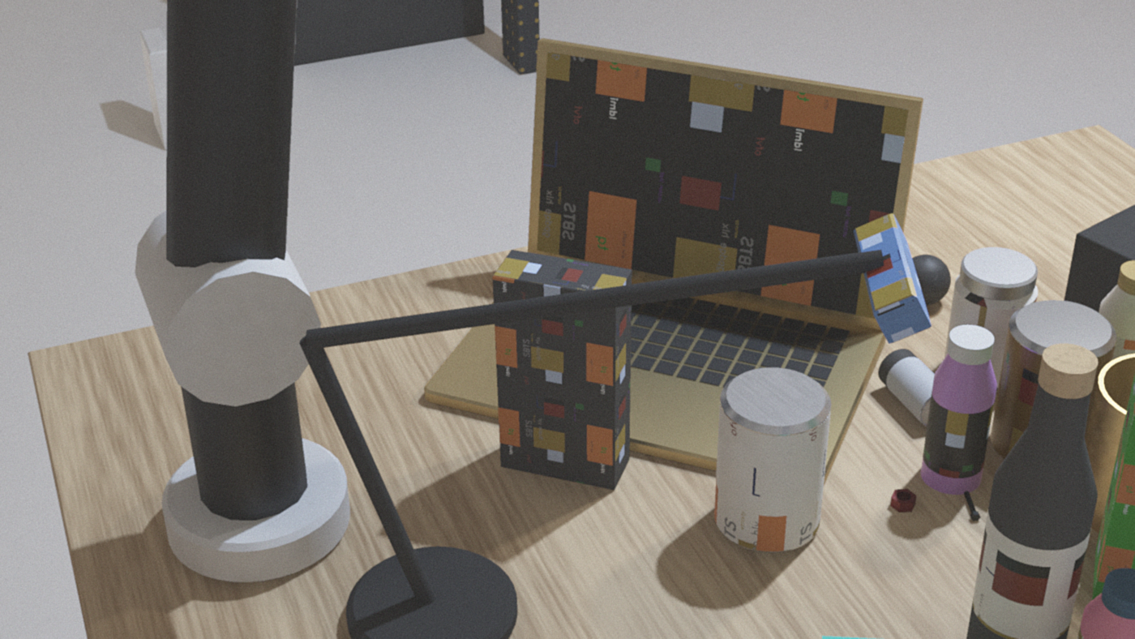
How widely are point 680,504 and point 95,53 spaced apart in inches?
118.03

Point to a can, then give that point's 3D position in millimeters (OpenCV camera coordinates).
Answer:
(771,459), at (134, 92, 1077)

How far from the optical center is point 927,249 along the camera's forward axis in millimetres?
1459

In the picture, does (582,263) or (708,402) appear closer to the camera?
(582,263)

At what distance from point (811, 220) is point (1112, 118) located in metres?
2.393

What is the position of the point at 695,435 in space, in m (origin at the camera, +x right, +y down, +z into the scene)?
(0.095, 0.087, 1.218)

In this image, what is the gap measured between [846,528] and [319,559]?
368 mm

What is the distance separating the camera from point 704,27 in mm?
3903

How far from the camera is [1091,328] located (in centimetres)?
115.7

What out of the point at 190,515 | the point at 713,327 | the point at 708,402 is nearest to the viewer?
the point at 190,515

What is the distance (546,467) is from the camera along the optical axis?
1.194 m

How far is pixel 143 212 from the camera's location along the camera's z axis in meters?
3.198

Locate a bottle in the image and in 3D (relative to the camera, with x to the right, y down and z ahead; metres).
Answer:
(1040, 511), at (0.273, 0.111, 0.944)

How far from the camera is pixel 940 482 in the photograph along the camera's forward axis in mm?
1175

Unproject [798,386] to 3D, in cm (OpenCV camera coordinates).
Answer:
(15.6, 4.5, 110.3)

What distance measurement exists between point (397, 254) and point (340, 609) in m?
2.001

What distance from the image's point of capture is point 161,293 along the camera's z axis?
3.320 feet

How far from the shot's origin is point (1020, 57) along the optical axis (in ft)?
12.278

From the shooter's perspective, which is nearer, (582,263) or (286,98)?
(286,98)
